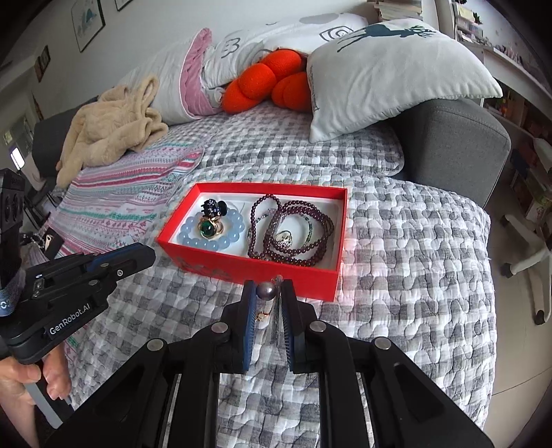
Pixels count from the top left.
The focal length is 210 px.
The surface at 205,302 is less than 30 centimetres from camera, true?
Yes
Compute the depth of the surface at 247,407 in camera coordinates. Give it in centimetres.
13.1 centimetres
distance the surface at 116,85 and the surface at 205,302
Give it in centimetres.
153.0 centimetres
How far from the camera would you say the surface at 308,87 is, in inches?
17.7 inches
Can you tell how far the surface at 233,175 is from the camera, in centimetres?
35.1 centimetres
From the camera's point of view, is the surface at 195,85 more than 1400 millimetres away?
No
